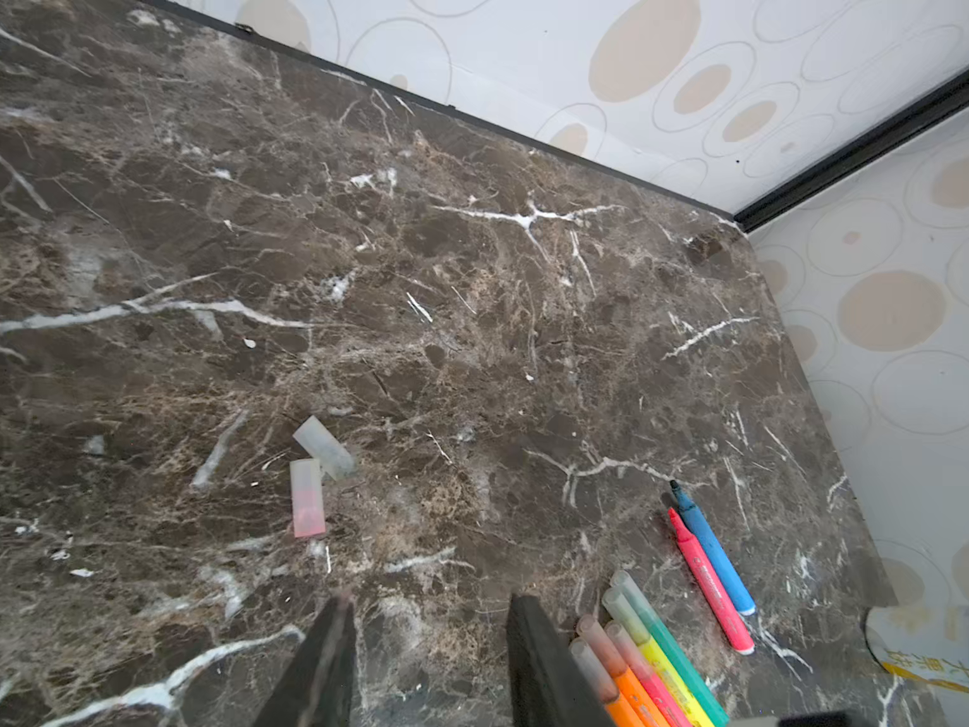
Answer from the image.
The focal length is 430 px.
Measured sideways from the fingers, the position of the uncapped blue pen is 24.2 centimeters to the right.
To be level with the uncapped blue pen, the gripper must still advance 20.1 centimeters.
